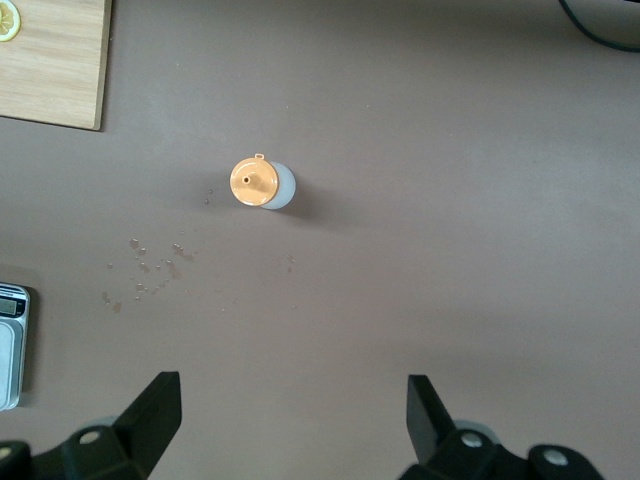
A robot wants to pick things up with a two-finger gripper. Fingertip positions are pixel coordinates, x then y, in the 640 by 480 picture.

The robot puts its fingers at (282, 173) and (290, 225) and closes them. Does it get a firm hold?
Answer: No

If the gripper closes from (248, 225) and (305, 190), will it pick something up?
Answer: No

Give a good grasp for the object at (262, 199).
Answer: [[250, 213], [264, 150]]

